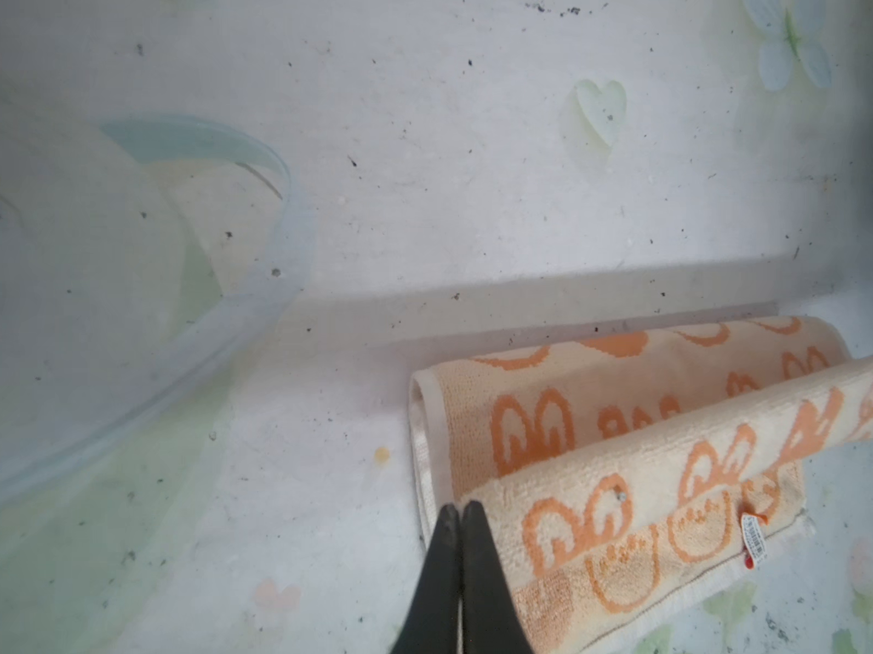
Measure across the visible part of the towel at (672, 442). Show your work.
Actual span ≈ 14.7 cm
Edge pixels: (655, 330), (697, 601)
Span in pixels = √((697 − 655)² + (601 − 330)²) = 274 px
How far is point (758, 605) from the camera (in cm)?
23.9
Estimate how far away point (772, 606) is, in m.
0.245
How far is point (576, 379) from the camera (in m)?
0.153
